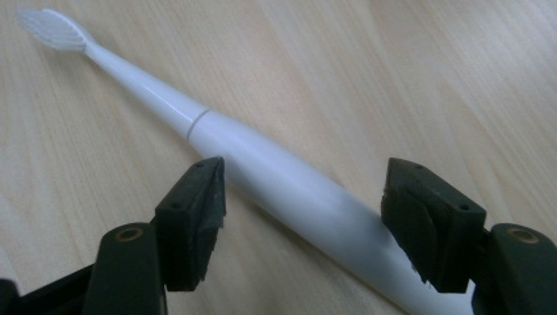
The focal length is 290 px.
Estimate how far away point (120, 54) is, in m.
0.13
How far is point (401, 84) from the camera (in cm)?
14.8
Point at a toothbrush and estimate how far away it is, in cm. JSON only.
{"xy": [310, 204], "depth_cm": 11.1}
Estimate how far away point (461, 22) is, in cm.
16.0
